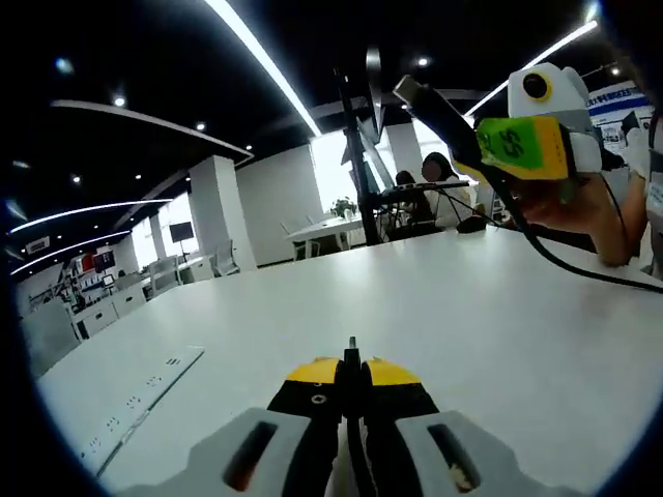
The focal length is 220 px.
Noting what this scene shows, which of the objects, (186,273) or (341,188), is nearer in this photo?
(186,273)

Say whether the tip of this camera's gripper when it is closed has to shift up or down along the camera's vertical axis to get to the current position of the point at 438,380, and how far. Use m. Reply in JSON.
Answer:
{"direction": "down", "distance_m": 0.030}

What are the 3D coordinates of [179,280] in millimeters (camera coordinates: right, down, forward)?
(-1864, 281, 1853)

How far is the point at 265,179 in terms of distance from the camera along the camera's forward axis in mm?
4673

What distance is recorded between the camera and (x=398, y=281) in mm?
301

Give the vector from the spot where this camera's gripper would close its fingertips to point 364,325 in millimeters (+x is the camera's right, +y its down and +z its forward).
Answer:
(17, 20, 83)

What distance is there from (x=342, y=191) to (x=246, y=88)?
299.7 centimetres

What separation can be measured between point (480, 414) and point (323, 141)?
5.146 metres

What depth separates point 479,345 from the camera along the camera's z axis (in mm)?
132

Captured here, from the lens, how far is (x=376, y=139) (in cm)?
127.6

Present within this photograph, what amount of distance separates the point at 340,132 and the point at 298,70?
2366 millimetres

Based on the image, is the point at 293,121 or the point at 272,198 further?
the point at 272,198

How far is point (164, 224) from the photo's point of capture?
476.4cm

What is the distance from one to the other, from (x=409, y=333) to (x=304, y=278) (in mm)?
294

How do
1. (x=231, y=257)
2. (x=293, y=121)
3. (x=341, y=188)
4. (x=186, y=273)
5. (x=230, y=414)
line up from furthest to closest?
(x=341, y=188)
(x=293, y=121)
(x=231, y=257)
(x=186, y=273)
(x=230, y=414)

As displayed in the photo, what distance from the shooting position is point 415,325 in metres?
0.184

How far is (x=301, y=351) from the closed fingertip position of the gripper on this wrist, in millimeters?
81

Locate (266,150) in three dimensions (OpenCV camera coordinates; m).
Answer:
(-1.965, -2.464, 4.504)

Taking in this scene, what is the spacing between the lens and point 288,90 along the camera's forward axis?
2.046 m

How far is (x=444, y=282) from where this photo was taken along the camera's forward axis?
25.6 centimetres

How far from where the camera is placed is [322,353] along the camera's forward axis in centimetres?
17.5

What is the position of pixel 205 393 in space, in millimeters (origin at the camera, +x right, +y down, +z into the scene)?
(-123, 119, 128)

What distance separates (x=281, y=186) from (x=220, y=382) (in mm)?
5053

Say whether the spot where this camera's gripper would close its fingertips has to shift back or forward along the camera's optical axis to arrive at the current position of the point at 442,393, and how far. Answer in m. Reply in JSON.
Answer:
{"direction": "back", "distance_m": 0.022}

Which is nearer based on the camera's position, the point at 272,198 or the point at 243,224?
the point at 243,224

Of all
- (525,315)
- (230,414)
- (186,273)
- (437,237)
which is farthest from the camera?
(186,273)

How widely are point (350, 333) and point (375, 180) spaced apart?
129.4 cm
